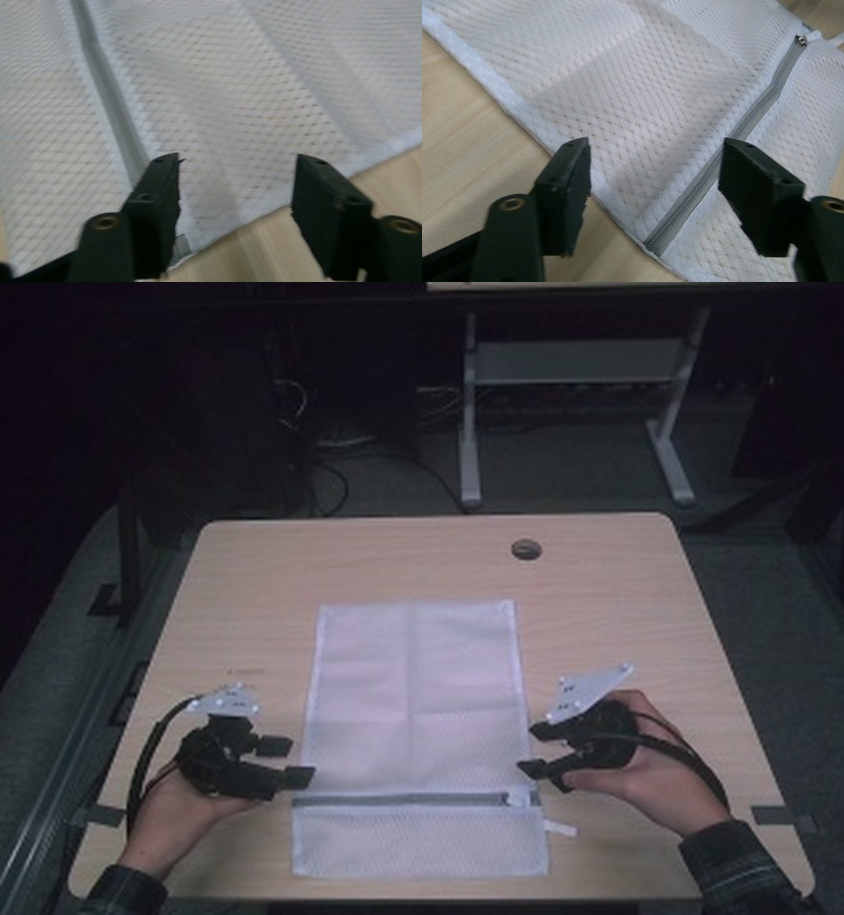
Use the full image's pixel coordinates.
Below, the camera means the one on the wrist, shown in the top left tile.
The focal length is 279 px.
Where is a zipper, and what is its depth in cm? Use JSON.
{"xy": [111, 109], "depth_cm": 18.2}
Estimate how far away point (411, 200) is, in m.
0.157
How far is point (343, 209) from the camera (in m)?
0.068
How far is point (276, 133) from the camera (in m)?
0.174
